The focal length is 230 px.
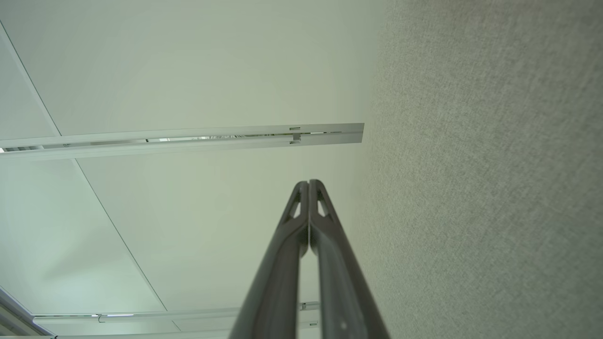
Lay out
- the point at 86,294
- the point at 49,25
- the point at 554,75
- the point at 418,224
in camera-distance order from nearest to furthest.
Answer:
the point at 554,75, the point at 418,224, the point at 49,25, the point at 86,294

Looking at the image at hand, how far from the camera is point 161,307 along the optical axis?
1.25 metres

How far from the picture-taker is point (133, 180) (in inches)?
33.07

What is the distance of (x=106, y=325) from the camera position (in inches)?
49.49

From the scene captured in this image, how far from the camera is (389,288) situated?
300 millimetres

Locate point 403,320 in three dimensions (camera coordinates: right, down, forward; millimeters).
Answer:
(118, 176, 264)

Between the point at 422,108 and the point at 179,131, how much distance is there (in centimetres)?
74.4

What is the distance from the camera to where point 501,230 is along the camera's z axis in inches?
5.51

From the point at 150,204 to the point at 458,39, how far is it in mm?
1038

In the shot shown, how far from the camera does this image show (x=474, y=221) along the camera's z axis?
0.526 feet

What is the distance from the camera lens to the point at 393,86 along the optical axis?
11.00 inches

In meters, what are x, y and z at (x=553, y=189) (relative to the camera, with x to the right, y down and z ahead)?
(0.126, 0.010, 0.111)

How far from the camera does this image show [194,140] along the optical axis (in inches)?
30.52

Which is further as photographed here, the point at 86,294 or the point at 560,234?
the point at 86,294

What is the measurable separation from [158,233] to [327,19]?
3.336 ft

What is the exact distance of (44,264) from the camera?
988 millimetres

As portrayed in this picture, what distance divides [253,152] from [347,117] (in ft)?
1.11

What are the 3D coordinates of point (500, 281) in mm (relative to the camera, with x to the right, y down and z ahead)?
(125, 71, 141)

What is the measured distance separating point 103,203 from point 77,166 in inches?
6.53

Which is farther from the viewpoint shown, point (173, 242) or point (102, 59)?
point (173, 242)

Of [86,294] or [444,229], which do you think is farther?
[86,294]

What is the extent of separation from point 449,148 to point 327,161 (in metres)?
0.66

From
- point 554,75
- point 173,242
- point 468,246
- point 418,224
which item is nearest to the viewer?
point 554,75
